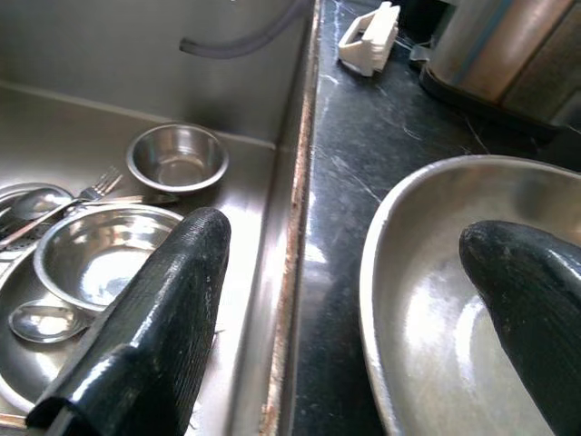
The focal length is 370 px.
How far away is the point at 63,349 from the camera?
0.304 meters

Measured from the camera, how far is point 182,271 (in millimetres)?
68

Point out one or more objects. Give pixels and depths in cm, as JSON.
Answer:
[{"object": "fork", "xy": [101, 184], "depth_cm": 42.7}]

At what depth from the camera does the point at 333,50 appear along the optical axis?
275 mm

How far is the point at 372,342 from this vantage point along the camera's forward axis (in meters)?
0.096

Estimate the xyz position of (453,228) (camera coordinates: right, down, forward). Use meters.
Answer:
(0.072, 0.007, 0.160)

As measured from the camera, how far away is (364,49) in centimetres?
24.8

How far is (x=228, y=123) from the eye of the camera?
511 millimetres

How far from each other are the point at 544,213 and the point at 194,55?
1.357 ft

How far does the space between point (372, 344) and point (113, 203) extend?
13.78 inches

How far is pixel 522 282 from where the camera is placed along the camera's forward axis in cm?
7.4

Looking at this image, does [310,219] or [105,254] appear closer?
[310,219]

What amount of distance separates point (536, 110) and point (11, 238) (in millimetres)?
484

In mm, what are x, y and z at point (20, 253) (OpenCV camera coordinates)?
(-268, 42, 355)

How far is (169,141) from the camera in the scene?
463mm

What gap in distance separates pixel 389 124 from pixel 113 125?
404 mm

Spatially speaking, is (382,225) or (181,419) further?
(382,225)

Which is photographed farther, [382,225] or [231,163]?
[231,163]
